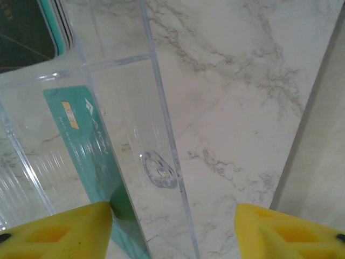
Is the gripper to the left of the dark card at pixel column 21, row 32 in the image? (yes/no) No
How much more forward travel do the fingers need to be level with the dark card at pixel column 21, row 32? 2.4 in
